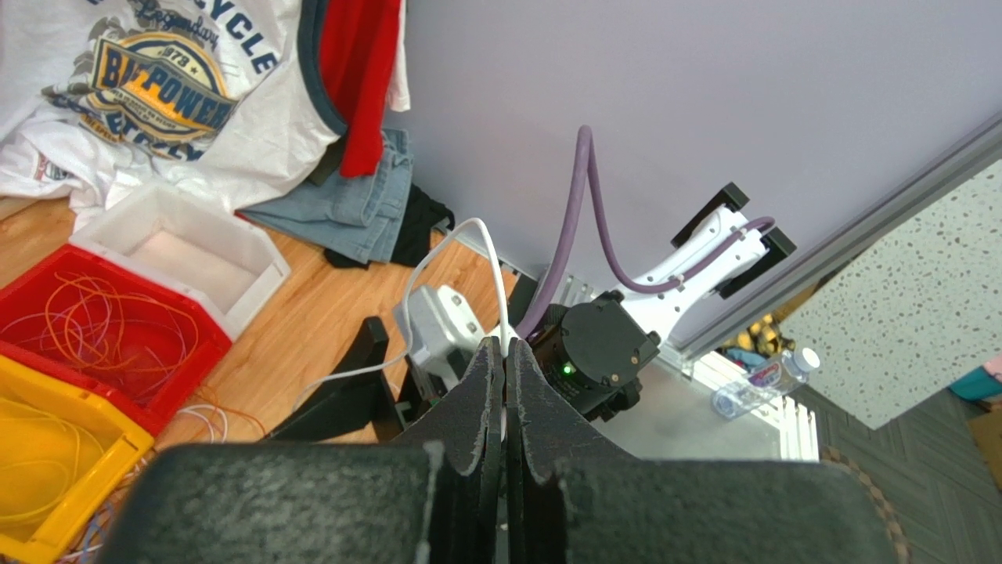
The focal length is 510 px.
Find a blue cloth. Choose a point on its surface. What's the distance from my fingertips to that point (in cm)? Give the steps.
Where the fingertips would meet: pixel (505, 351), depth ≈ 14.9 cm
Blue cloth: pixel (342, 214), depth ≈ 71.3 cm
Forward = object depth - fingertip depth = 71.3 - 14.9 = 56.4 cm
Right of the fingertips ≈ -23.2 cm
Down from the fingertips ≈ -12.1 cm
Total distance = sqrt(forward^2 + right^2 + down^2) = sqrt(56.4^2 + (-23.2)^2 + (-12.1)^2) = 62.2 cm
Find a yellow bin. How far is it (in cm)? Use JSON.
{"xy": [74, 443], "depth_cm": 48.1}
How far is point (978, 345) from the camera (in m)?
2.04
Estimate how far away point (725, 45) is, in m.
0.57
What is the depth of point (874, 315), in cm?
214.5
